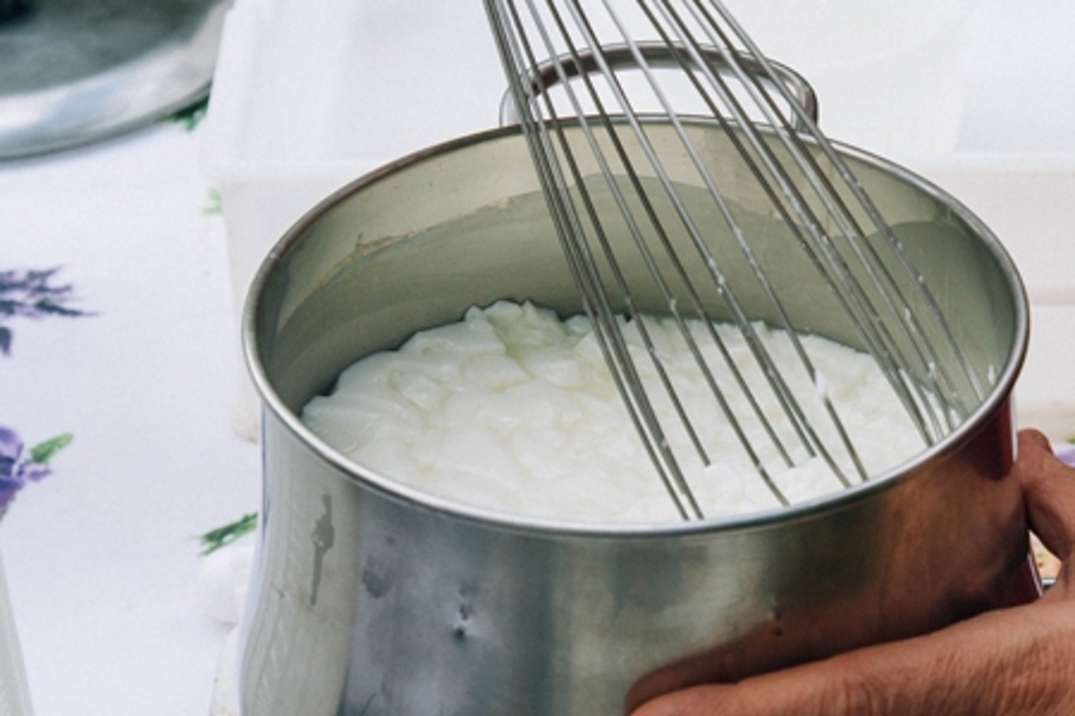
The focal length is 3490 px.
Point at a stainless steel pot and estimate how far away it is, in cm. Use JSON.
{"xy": [555, 626], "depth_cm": 85.7}
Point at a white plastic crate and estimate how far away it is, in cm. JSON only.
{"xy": [1023, 84], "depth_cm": 139.9}
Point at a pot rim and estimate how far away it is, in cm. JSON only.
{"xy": [636, 531], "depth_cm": 83.3}
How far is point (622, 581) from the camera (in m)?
0.849
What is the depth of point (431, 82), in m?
1.422
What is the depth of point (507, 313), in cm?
108.7
